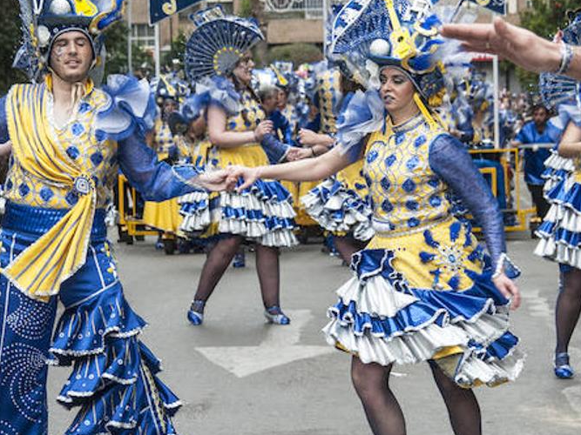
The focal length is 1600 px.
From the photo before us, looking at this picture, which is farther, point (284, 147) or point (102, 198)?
point (284, 147)

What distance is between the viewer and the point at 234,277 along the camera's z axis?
56.6 ft

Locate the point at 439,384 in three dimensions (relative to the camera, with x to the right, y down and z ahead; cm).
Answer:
(64, 72, 688)

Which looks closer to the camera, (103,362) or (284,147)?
(103,362)

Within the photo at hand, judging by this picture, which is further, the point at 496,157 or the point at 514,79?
the point at 514,79

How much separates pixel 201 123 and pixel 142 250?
5.04 metres

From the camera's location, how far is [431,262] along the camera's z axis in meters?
6.70

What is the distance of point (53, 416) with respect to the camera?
375 inches

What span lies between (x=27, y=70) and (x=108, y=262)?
1021 millimetres

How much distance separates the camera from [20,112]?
6934 millimetres

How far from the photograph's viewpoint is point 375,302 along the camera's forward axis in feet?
21.9

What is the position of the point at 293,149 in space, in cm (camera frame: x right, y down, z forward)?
(2, -44, 1031)

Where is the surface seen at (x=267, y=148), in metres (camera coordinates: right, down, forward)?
(-0.17, -0.52, 11.98)

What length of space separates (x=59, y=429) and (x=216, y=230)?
179 inches

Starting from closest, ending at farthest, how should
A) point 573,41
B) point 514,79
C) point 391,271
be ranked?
point 391,271 → point 573,41 → point 514,79

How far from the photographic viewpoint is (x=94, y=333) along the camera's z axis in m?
6.80

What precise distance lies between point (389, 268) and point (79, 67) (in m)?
1.60

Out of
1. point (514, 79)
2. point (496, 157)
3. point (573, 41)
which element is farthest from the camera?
point (514, 79)

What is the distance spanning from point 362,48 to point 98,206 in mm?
1347

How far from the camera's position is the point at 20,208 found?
6.92 m

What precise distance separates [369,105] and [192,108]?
7.01 meters

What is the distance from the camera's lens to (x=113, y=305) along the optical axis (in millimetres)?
6886

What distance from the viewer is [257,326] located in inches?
515
